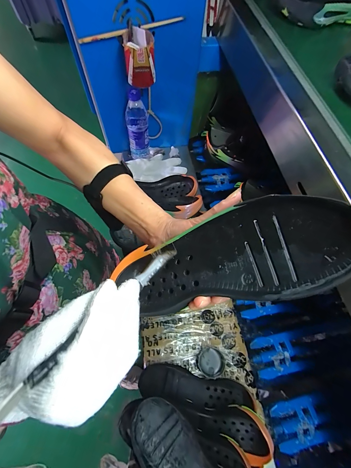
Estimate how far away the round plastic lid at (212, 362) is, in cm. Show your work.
Edges: (210, 347), (210, 378)
Real size ~ 7.2 cm
Apparent size = 378 - 347 = 31 px
Focal length ~ 220 px
Depth = focal length * real size / apparent size = 220 * 7.2 / 31 = 51.1 cm
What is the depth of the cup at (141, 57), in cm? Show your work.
Edges: (137, 26), (140, 88)
Real size ~ 14.0 cm
Apparent size = sqrt((140 - 137)**2 + (88 - 26)**2) = 62 px
Depth = focal length * real size / apparent size = 220 * 14.0 / 62 = 49.7 cm
